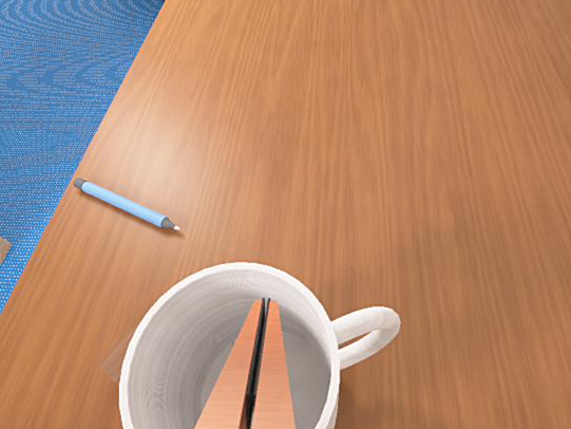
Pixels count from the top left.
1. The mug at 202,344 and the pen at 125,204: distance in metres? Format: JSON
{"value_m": 0.152}
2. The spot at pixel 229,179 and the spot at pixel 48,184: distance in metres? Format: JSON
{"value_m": 1.530}
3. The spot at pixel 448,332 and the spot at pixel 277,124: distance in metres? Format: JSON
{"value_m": 0.227}
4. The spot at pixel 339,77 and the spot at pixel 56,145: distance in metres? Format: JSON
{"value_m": 1.676}
